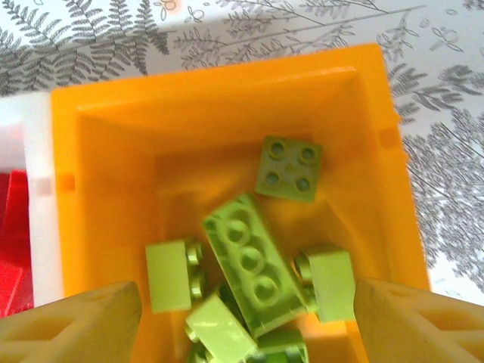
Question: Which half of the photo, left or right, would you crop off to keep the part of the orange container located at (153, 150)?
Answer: right

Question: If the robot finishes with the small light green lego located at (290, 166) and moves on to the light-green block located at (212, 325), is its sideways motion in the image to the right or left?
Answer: left

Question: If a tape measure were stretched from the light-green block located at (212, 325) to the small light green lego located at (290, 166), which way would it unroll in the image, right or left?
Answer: right

